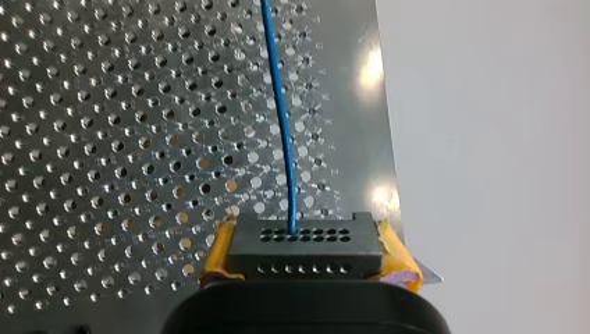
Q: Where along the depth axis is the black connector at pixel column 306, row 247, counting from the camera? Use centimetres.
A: ~11 centimetres
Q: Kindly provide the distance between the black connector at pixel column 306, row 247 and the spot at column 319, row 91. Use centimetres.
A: ~24 centimetres
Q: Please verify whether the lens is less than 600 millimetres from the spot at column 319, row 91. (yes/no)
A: Yes
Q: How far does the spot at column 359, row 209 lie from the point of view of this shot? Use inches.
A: ~13 inches
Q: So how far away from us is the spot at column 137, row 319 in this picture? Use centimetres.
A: ~32 centimetres
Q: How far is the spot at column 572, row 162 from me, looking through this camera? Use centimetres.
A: ~37 centimetres
